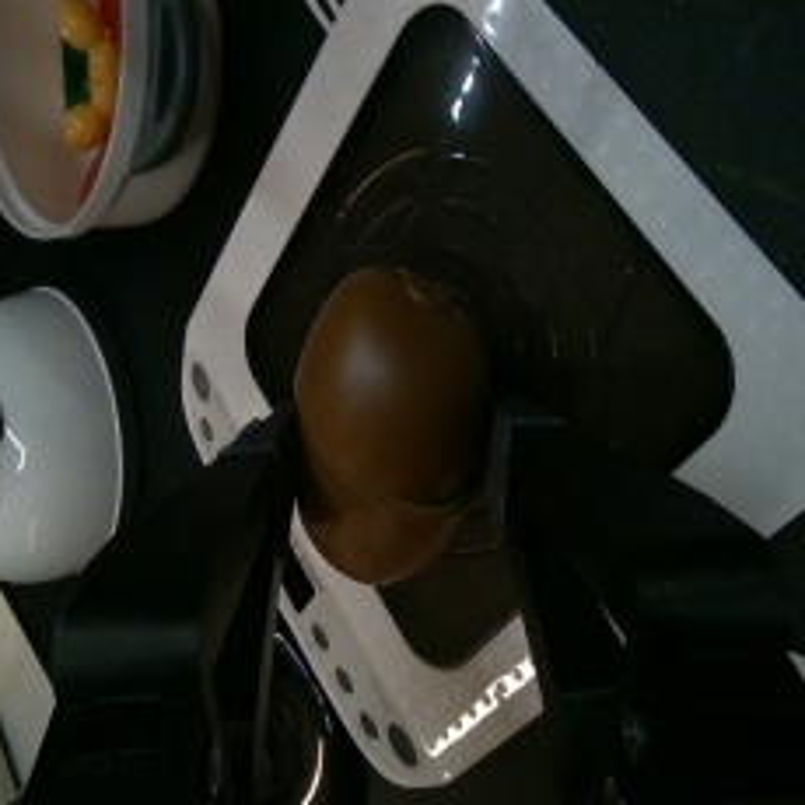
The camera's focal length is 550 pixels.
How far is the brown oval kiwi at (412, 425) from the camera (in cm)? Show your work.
Real size: about 4.2 cm
Opposite edges: (299, 425), (484, 425)
Apparent size = 484 - 299 = 185 px
Distance from the camera = focal length * real size / apparent size = 550 * 4.2 / 185 = 12.5 cm
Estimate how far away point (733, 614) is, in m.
0.071
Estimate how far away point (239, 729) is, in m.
0.099
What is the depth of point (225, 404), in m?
0.217
